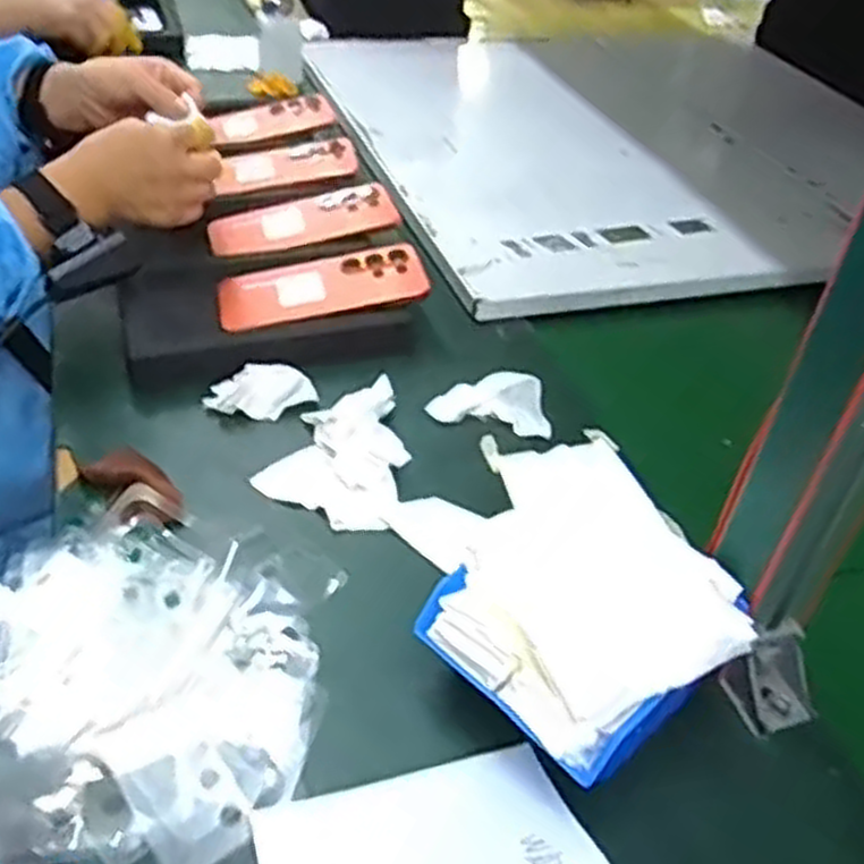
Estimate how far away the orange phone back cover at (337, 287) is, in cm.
74.5
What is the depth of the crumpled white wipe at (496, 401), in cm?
66.7
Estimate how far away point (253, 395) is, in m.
0.655
